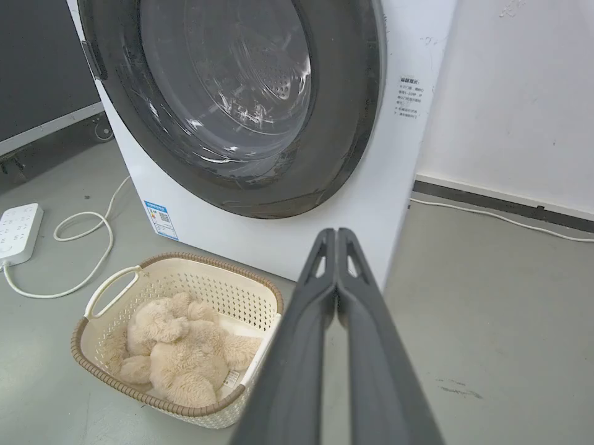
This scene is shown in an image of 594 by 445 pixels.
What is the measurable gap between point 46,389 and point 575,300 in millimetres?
1141

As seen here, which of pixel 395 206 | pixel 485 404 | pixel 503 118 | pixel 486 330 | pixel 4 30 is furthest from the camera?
pixel 4 30

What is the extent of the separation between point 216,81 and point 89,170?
911 millimetres

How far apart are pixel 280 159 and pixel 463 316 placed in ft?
1.763

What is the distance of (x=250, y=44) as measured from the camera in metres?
0.457

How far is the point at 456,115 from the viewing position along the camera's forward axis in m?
0.829

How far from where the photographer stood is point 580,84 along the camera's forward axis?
654 mm

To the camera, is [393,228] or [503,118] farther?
[503,118]

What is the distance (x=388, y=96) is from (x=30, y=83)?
1.216m

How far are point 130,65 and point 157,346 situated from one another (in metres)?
0.467

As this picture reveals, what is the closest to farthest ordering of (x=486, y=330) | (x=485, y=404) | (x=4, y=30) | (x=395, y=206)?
(x=395, y=206) → (x=485, y=404) → (x=486, y=330) → (x=4, y=30)

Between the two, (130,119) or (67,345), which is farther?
(67,345)

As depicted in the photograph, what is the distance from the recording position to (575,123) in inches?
27.70

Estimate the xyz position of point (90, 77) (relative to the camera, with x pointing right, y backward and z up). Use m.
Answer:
(-0.776, -1.199, 0.548)

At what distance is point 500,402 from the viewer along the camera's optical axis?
516 millimetres

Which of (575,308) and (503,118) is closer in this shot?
(575,308)

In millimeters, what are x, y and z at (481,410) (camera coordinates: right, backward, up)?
(331, -510, -339)

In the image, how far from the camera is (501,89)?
29.16 inches

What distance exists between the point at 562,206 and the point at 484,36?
0.553 metres

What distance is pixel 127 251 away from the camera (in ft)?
2.773

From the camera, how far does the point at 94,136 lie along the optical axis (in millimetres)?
1347

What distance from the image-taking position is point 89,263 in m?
0.817

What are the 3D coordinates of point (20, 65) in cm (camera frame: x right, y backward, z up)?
(-86.3, -99.0, 49.1)
